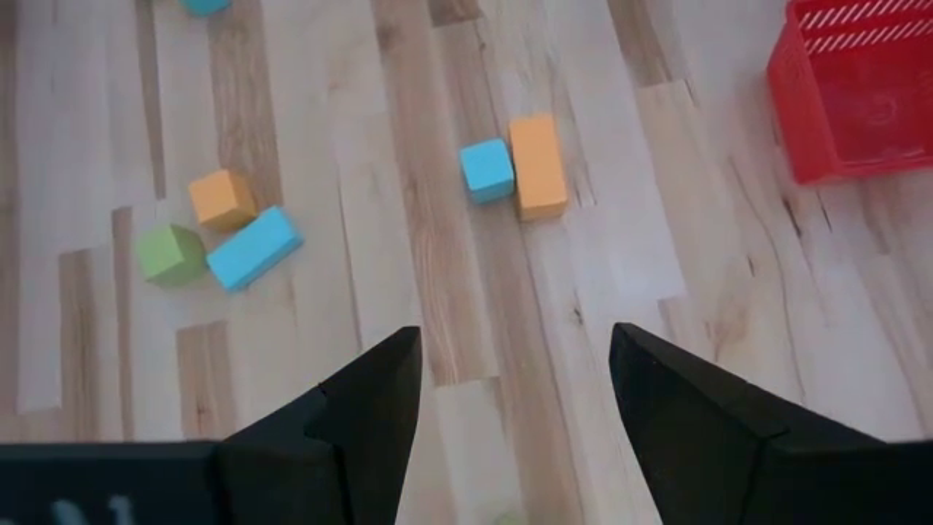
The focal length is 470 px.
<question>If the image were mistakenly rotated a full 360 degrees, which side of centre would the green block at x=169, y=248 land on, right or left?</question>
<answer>left</answer>
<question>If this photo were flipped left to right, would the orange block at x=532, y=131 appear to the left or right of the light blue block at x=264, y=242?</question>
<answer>left</answer>
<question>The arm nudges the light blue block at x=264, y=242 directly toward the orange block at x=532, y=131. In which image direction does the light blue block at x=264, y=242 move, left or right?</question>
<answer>right</answer>
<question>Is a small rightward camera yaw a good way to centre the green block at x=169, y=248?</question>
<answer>no</answer>
